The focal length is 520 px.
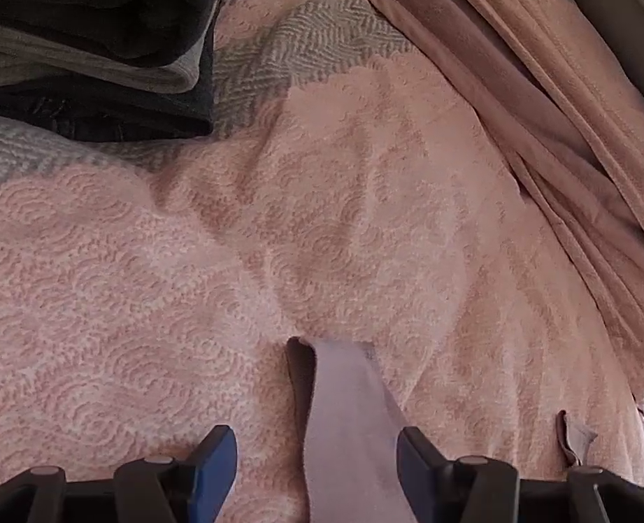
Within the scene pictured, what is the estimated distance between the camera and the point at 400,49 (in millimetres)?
441

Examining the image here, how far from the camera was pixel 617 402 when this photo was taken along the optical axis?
37.8cm

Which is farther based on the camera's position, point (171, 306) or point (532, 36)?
point (532, 36)

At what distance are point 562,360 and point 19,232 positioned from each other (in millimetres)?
346

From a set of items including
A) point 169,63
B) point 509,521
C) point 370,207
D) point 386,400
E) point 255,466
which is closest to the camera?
point 509,521

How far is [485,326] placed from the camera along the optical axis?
314mm

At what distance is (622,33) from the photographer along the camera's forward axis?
1.501 feet

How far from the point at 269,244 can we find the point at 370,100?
154 mm

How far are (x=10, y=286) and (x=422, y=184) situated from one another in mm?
256

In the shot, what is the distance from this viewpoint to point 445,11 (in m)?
0.466

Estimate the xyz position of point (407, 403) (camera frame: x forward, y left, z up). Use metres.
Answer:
(0.250, -0.042, -0.069)

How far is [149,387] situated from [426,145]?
270mm

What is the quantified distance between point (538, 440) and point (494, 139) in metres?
0.299

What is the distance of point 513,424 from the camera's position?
0.284 metres

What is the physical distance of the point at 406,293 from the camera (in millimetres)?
284

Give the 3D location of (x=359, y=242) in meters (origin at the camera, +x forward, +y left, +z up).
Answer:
(0.279, -0.020, 0.010)

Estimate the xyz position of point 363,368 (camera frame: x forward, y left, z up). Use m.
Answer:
(0.245, -0.020, -0.050)

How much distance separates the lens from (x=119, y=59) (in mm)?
186

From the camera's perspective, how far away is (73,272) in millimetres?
163

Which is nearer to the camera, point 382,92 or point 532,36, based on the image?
point 382,92

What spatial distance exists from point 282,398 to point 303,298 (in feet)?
0.183

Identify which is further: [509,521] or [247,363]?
[247,363]

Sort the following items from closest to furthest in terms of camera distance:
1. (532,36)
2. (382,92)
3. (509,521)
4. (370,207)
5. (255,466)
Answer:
(509,521), (255,466), (370,207), (382,92), (532,36)
